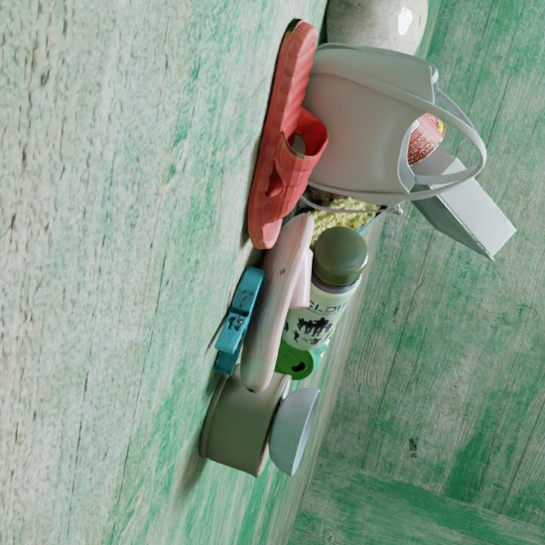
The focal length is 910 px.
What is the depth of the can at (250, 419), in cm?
111.1
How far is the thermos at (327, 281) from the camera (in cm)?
117.0
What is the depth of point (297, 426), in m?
1.06
